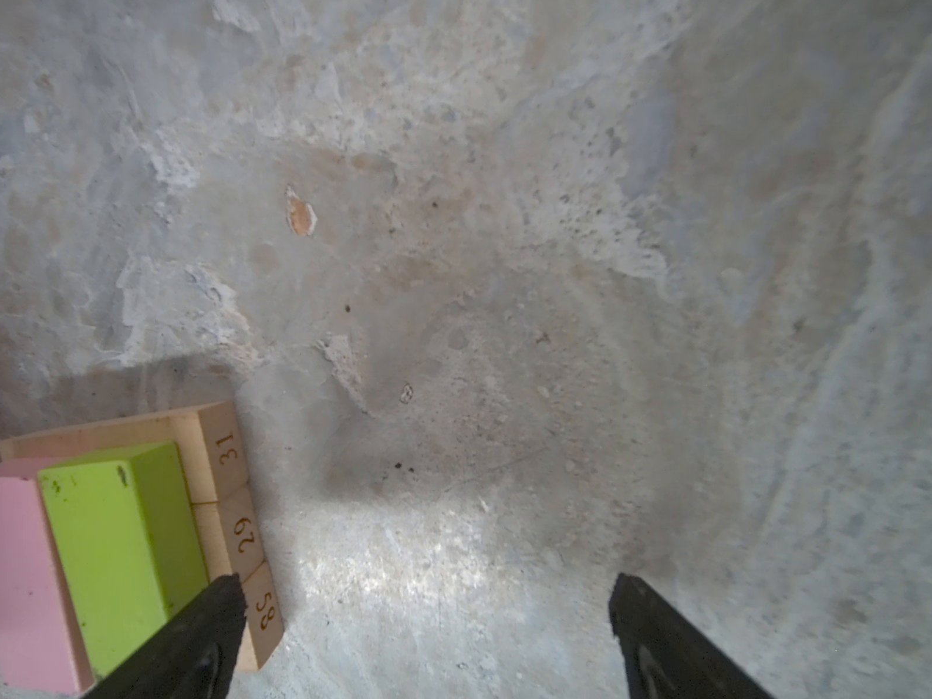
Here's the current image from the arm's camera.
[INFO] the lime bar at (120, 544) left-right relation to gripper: Left
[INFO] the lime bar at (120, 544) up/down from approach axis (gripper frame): Up 7 mm
